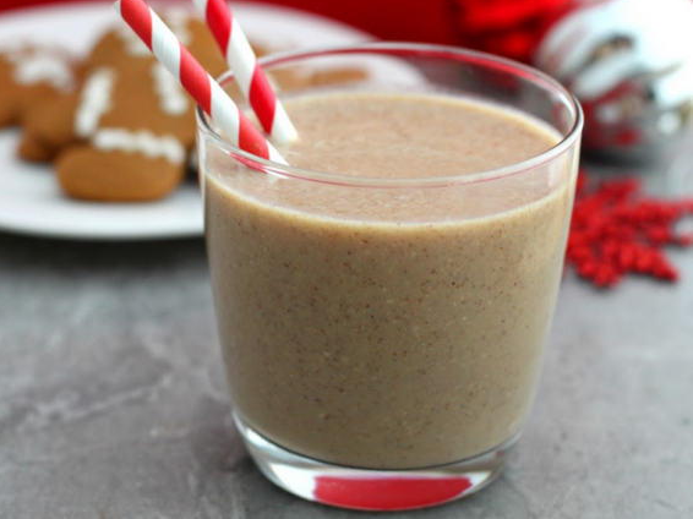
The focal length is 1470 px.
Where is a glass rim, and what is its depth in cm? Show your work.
Pixel: (409, 49)
Edges: (200, 119), (582, 112)
Size in pixels = sqrt((582 - 200)^2 + (119 - 112)^2) = 382 px
Physical size ≈ 9.1 cm
Depth = focal length * physical size / size in pixels = 1470 * 9.1 / 382 = 35.0 cm
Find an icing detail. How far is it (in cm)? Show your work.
Pixel: (141, 143)
Edges: (94, 135), (185, 152)
Size in pixels = sqrt((185 - 94)^2 + (152 - 135)^2) = 93 px
Physical size ≈ 3.1 cm
Depth = focal length * physical size / size in pixels = 1470 * 3.1 / 93 = 49.0 cm
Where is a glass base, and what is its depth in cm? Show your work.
Pixel: (374, 480)
Edges: (258, 468), (489, 482)
Size in pixels = sqrt((489 - 258)^2 + (482 - 468)^2) = 231 px
Physical size ≈ 5.3 cm
Depth = focal length * physical size / size in pixels = 1470 * 5.3 / 231 = 33.7 cm
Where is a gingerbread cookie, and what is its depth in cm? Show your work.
Pixel: (124, 135)
Edges: (61, 186), (181, 88)
Size in pixels = sqrt((181 - 61)^2 + (186 - 88)^2) = 155 px
Physical size ≈ 5.2 cm
Depth = focal length * physical size / size in pixels = 1470 * 5.2 / 155 = 49.3 cm
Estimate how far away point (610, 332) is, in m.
0.43
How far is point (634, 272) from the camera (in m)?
0.46
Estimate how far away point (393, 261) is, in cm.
30.9
